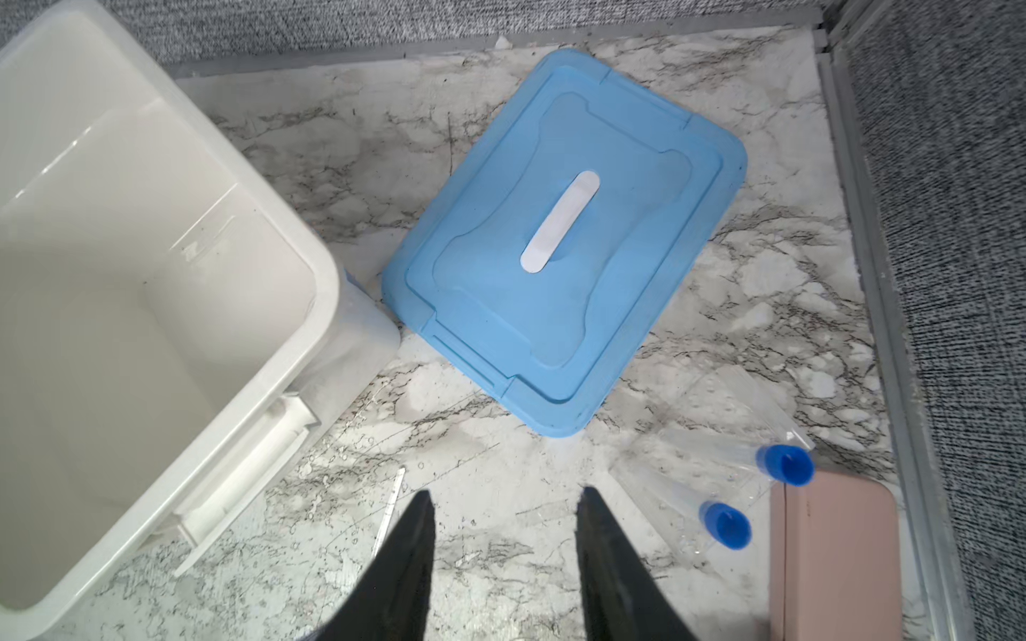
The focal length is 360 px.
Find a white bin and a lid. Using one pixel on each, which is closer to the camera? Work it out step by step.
White bin: at (194, 345), depth ≈ 37.7 cm
Lid: at (536, 272), depth ≈ 34.0 cm
Depths: 34.0 < 37.7
Answer: lid
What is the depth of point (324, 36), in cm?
45.6
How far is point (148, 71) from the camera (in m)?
0.232
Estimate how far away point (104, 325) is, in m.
0.335
